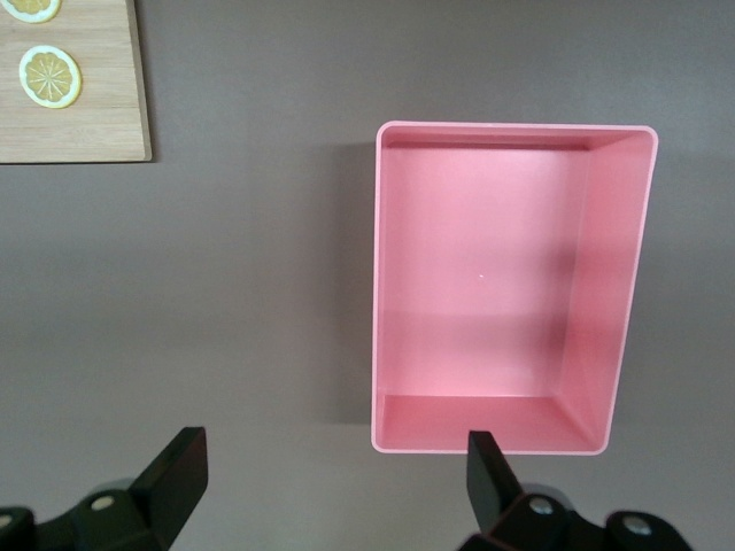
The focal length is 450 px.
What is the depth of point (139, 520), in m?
0.10
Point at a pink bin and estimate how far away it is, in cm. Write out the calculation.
Pixel: (509, 224)
Endpoints: (375, 286), (632, 291)
Size in the image = sqrt((632 - 375)^2 + (291 - 286)^2) = 257 px
True size: about 25.6 cm
Distance from the camera = focal length * true size / size in the image = 450 * 25.6 / 257 = 44.8 cm
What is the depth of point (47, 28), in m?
0.44
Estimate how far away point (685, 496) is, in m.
0.58
